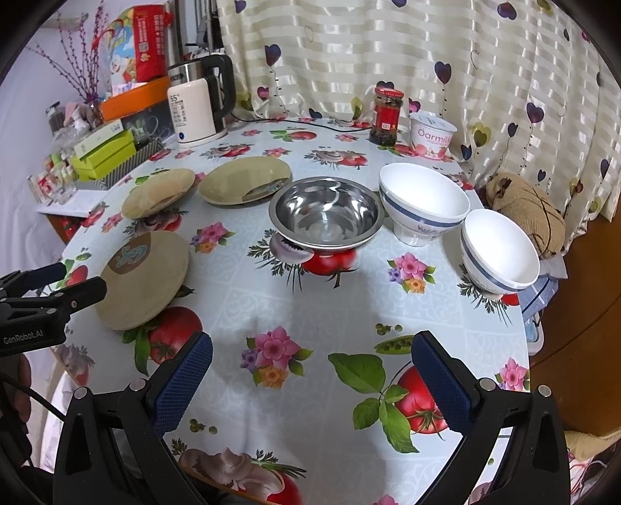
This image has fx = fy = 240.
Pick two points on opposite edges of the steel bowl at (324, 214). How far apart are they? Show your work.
Actual size ≈ 12.3 cm
Opposite edges: (269, 215), (383, 215)
Apparent size = 383 − 269 = 114 px
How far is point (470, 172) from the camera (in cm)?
54.7
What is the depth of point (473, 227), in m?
0.22
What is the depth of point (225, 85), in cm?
41.3
